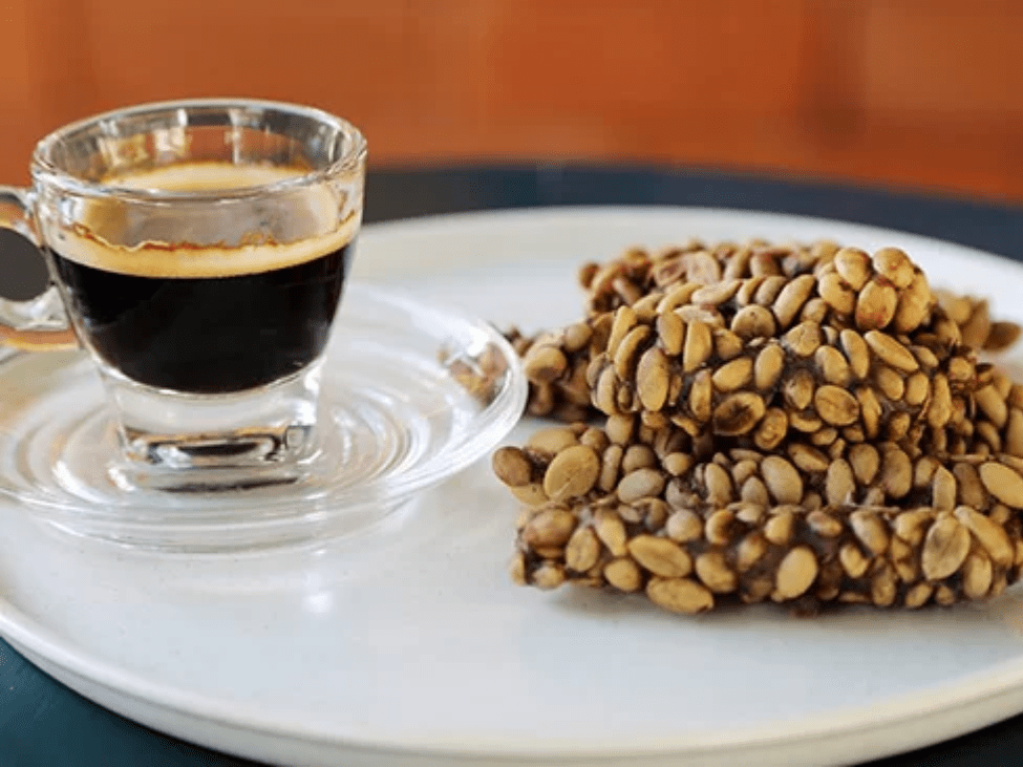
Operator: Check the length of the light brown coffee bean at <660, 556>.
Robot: It's about 1.2 cm long.
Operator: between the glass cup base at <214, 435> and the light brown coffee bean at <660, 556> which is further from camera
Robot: The glass cup base, by depth.
